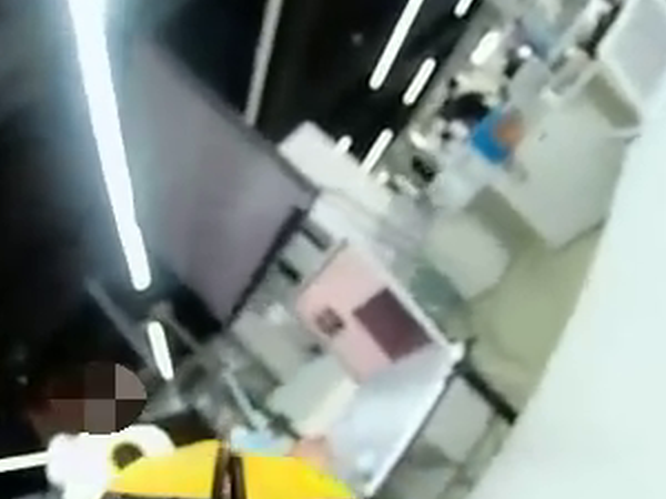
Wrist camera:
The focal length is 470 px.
Next, the distance between the spot at pixel (276, 371) and the spot at pixel (52, 145).
A) 3.42 m B) 0.76 m C) 7.25 m D) 1.62 m
-> A
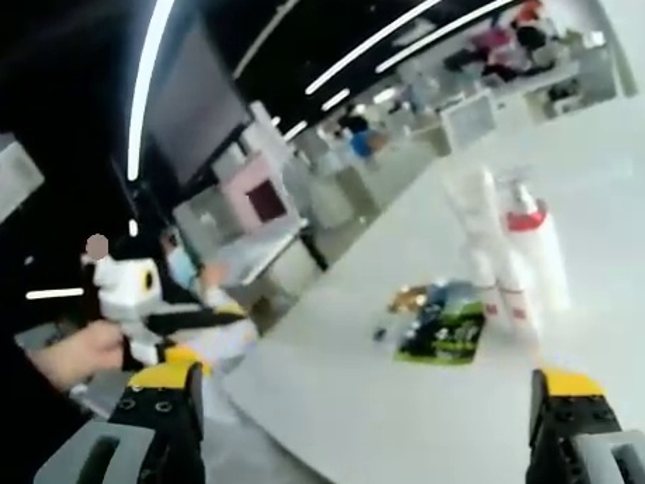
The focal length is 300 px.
Next, the distance between the spot at pixel (492, 189) and the spot at pixel (144, 298).
A) 0.72 m B) 0.39 m
-> B
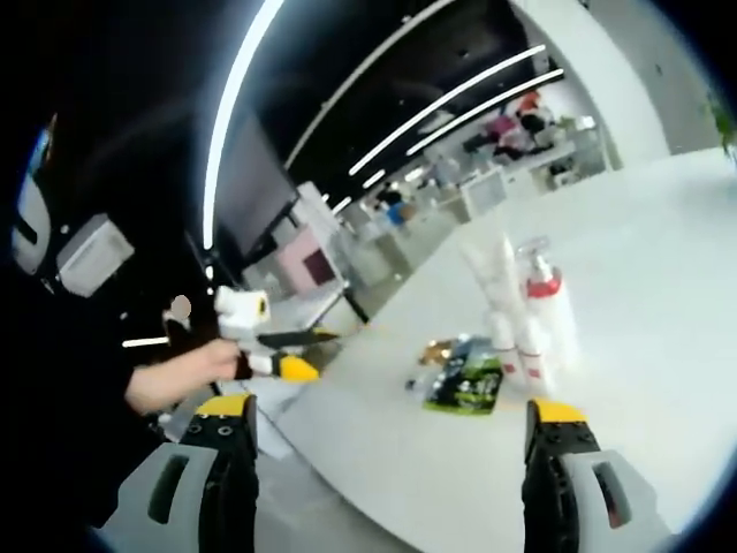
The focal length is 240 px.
Next, the distance between the spot at pixel (311, 85) and the spot at pixel (393, 471).
A) 3.36 m B) 6.87 m C) 14.04 m
-> A
